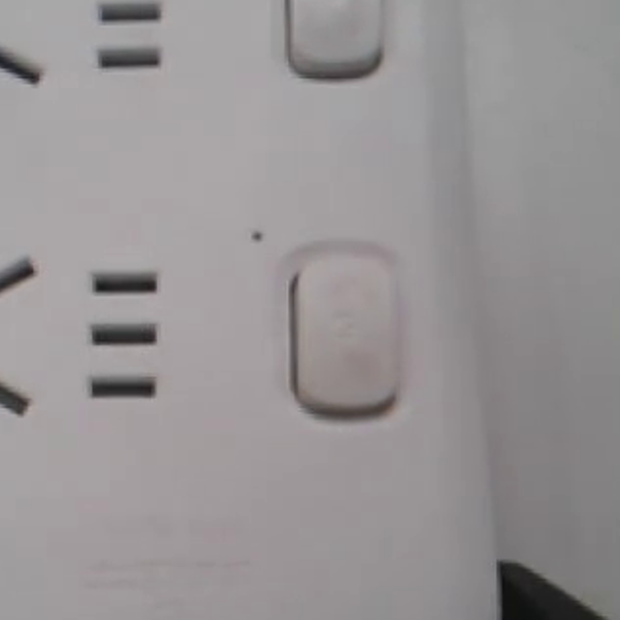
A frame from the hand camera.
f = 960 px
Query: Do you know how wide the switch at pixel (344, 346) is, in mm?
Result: 12 millimetres.
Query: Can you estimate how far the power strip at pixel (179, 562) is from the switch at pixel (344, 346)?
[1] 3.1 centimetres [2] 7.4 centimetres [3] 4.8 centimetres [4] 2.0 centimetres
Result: [1]
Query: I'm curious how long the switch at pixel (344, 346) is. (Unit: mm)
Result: 19 millimetres.
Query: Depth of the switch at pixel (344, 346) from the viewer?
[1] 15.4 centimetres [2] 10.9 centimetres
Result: [2]
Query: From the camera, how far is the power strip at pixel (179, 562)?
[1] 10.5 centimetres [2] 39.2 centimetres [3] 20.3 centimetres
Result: [1]
